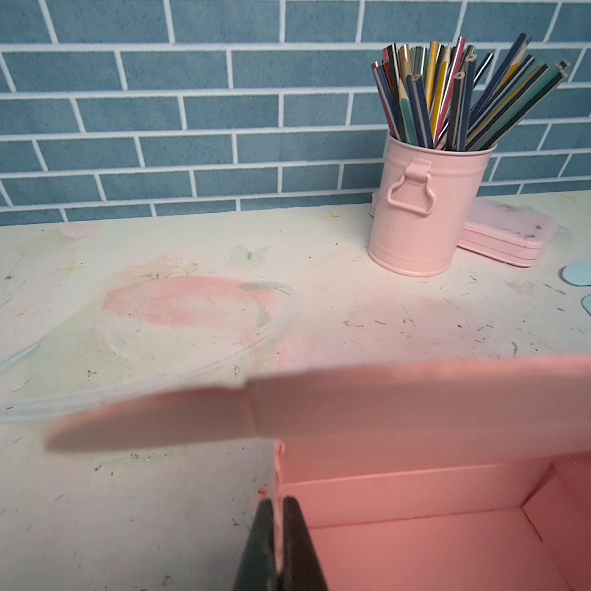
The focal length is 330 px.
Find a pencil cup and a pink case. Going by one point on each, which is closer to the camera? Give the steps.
Pencil cup: at (431, 181), depth: about 29.7 cm
Pink case: at (506, 232), depth: about 36.5 cm
Depths: 29.7 < 36.5
Closer: pencil cup
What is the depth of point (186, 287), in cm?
34.2
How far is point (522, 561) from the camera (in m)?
0.168
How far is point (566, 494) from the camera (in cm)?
15.5
